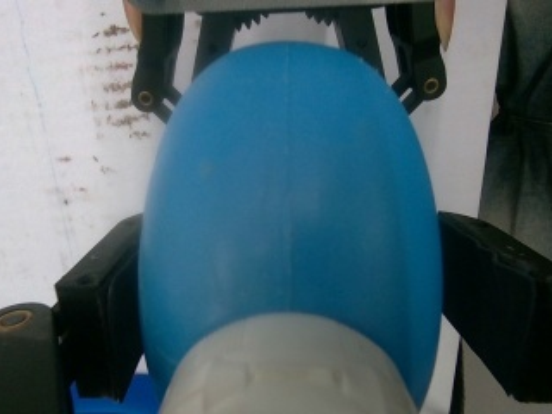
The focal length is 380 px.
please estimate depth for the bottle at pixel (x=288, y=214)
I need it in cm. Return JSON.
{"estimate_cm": 6.7}
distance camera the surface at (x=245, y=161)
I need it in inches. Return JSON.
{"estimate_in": 2.7}
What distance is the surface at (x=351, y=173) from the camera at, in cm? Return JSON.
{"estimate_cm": 7.0}
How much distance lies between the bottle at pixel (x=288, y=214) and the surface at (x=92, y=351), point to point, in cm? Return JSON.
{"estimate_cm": 4.6}
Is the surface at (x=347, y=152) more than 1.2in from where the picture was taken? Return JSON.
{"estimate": true}
